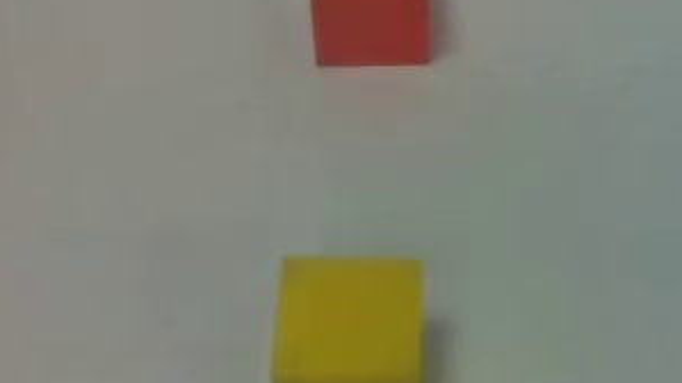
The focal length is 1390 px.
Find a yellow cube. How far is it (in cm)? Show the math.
Pixel: (347, 320)
Edge pixels: (272, 352), (420, 352)
Span in the image = 420 − 272 = 148 px
Actual span ≈ 4.0 cm
Distance = focal length × actual span / span in the image = 1390 × 4.0 / 148 = 37.6 cm
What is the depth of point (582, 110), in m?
0.501
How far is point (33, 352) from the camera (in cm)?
42.0
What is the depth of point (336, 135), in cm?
48.4
